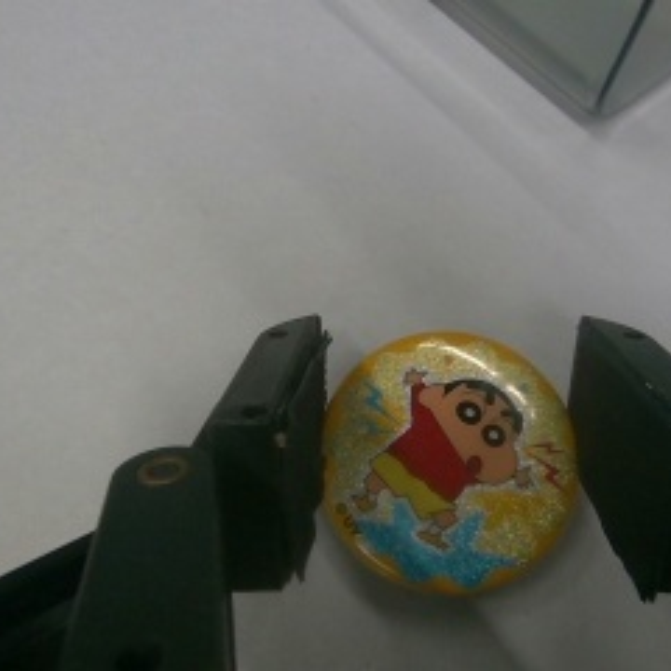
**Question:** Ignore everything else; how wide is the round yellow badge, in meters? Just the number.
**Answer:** 0.035

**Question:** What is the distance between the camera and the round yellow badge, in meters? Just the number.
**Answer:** 0.087

